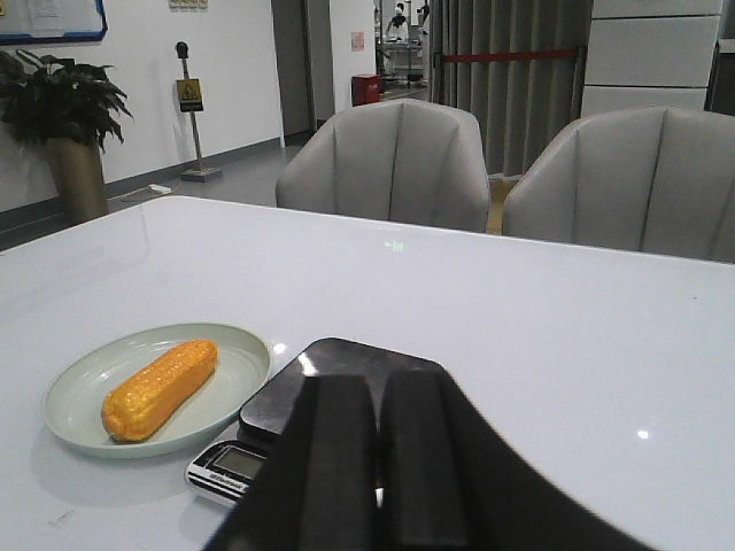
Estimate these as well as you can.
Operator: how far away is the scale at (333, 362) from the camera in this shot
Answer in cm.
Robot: 51.1 centimetres.
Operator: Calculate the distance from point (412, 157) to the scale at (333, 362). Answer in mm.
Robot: 831 millimetres.
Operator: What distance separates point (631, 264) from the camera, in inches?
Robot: 31.1 inches.
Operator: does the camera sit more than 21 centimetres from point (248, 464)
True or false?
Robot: True.
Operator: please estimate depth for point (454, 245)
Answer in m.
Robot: 0.886 metres.
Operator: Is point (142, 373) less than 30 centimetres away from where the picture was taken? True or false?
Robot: False.
